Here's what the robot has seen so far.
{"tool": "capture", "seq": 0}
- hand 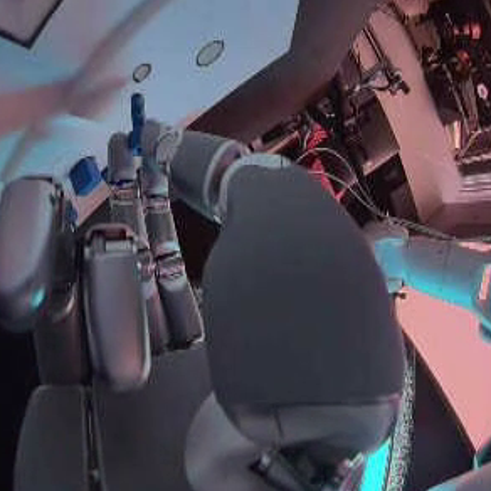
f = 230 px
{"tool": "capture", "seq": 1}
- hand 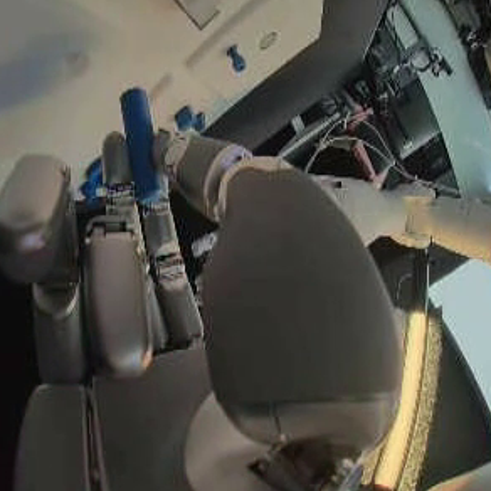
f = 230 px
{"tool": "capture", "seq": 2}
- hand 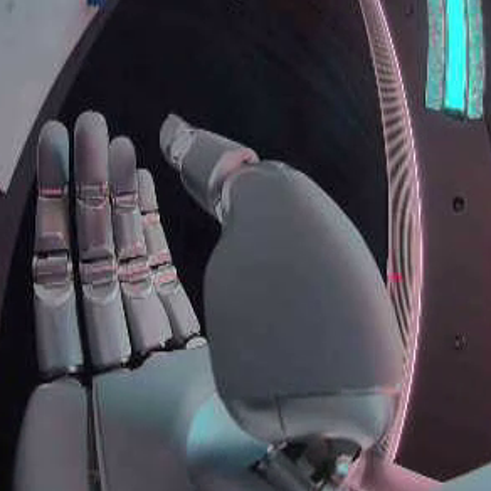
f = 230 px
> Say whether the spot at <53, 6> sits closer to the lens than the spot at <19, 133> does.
yep
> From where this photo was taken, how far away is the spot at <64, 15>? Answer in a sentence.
I'd say 0.127 m.
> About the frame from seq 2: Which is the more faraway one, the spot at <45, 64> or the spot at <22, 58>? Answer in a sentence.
The spot at <45, 64> is deeper.
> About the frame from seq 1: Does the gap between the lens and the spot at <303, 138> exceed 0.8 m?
yep
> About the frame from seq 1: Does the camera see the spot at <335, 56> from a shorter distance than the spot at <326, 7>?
nope
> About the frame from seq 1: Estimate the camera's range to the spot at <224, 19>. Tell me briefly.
About 0.148 m.
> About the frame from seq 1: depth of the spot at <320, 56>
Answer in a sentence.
I'd estimate 0.342 m.
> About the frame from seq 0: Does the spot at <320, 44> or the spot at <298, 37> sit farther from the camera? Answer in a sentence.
That's the spot at <320, 44>.
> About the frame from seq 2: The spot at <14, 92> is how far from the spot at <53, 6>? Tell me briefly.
roughly 0.076 m
